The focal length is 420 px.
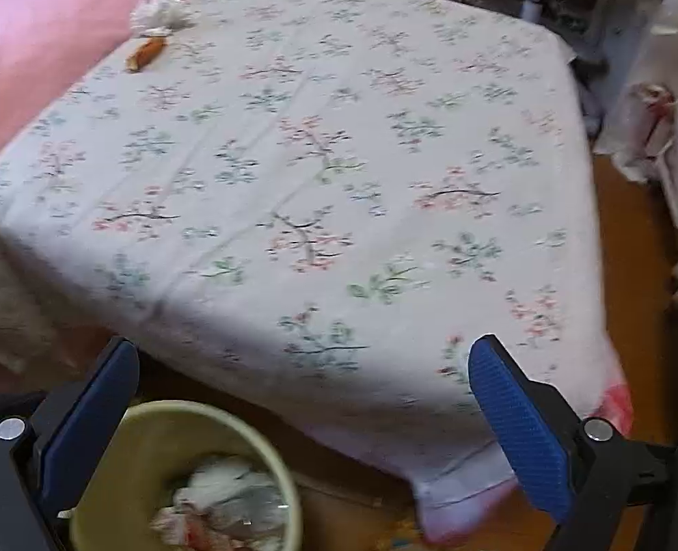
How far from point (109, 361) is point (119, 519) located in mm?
426

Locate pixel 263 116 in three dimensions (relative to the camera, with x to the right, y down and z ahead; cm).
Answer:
(-6.0, -12.7, 31.6)

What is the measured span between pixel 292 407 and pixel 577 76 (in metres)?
1.280

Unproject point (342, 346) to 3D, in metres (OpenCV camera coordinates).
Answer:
(0.002, 0.037, 0.214)

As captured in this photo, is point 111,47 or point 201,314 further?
point 111,47

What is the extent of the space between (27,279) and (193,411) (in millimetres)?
206

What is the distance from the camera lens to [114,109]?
321mm

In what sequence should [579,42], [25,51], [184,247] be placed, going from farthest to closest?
1. [579,42]
2. [25,51]
3. [184,247]

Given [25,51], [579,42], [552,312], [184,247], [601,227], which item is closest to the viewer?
[552,312]

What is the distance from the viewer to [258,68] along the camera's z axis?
359 mm

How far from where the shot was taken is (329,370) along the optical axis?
0.715 feet

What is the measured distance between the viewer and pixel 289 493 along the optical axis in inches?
12.59

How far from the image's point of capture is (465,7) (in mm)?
454

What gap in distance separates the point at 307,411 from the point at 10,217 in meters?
0.273

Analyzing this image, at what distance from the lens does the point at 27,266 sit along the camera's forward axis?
289mm

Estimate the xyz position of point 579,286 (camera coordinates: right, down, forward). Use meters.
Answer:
(0.148, 0.011, 0.230)

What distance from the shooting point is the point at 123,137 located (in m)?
0.299

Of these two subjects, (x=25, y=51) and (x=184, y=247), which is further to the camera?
(x=25, y=51)

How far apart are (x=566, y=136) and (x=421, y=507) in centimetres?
36.0

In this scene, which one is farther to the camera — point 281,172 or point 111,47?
point 111,47

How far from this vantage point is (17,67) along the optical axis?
12.35 inches

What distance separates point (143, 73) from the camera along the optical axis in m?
0.355

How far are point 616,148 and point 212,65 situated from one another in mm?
1038
